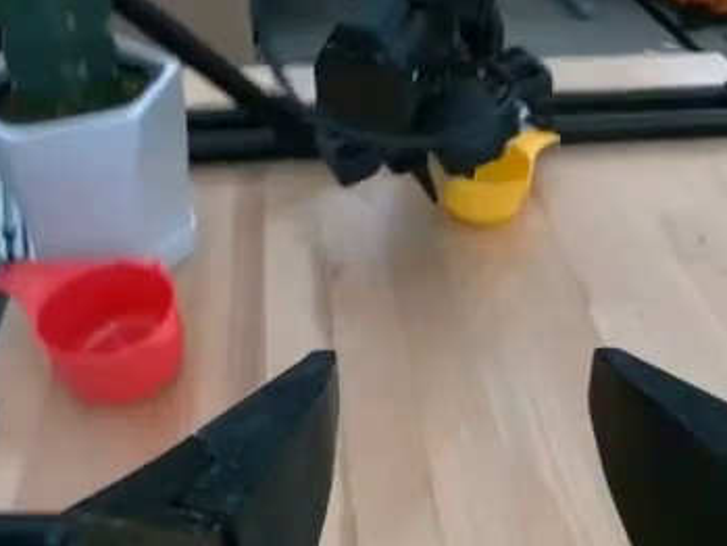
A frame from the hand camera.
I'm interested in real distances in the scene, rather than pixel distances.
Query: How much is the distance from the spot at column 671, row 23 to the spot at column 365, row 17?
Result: 3120 millimetres
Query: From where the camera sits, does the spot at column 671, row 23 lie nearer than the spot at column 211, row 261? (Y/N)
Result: N
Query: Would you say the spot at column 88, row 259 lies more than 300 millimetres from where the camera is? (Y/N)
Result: Y
